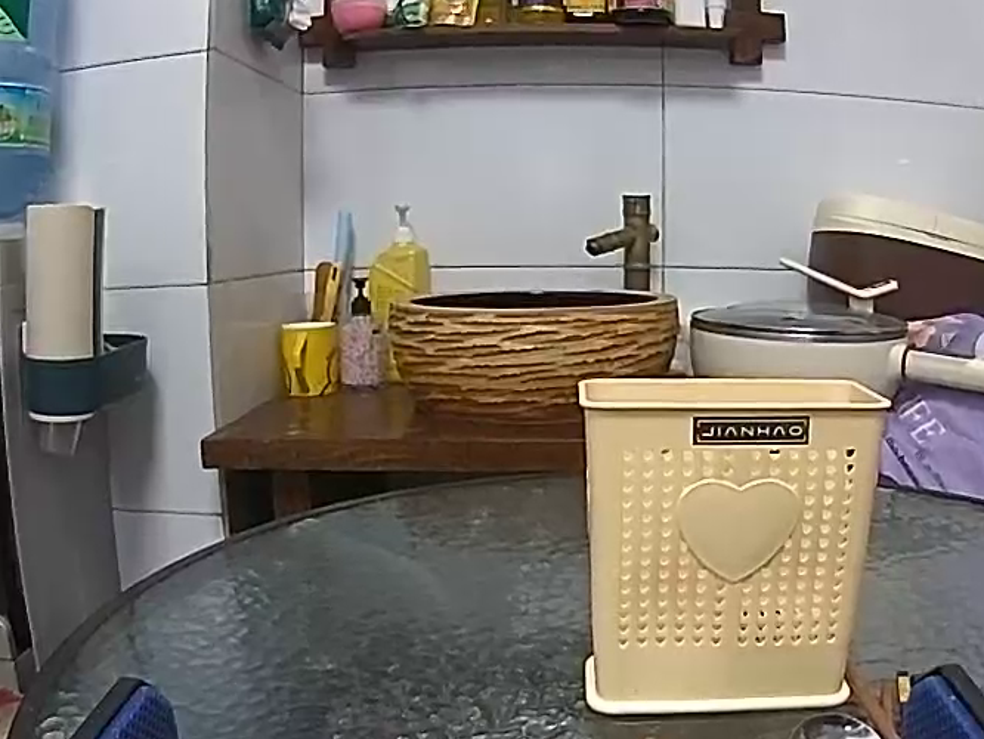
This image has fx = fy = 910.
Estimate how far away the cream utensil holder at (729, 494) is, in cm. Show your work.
Physical span ~ 13.3 cm
Opposite edges: (590, 548), (866, 543)
Span in the image = sqrt((866 - 590)**2 + (548 - 543)**2) = 276 px
Depth = focal length * physical span / span in the image = 910 * 13.3 / 276 = 43.9 cm
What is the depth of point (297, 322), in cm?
141.6
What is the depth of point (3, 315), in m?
0.848
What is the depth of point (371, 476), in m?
1.114
